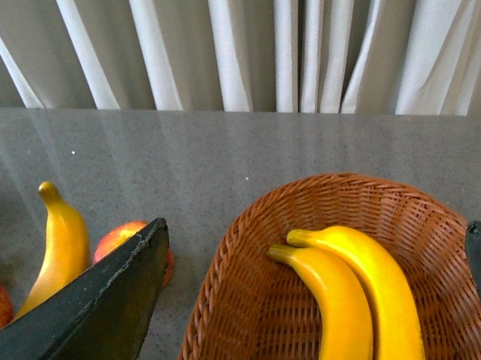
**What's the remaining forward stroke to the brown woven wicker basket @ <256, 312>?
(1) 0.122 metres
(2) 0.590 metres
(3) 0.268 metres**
1

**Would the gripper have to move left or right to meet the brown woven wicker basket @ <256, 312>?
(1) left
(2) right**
1

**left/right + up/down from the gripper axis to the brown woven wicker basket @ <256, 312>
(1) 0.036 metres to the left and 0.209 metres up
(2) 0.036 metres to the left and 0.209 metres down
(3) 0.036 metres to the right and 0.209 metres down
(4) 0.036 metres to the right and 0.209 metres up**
2

